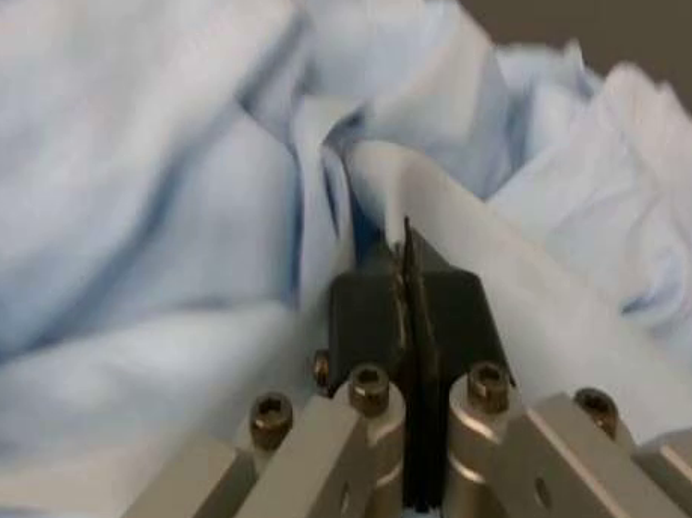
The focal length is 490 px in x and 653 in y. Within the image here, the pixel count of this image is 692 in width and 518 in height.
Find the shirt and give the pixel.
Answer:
[95,157]

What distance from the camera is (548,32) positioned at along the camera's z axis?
27.6 centimetres

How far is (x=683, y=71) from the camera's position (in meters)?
0.29

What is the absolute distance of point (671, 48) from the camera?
291mm

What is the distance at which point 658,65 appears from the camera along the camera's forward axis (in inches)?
11.27

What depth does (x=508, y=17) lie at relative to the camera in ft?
0.89
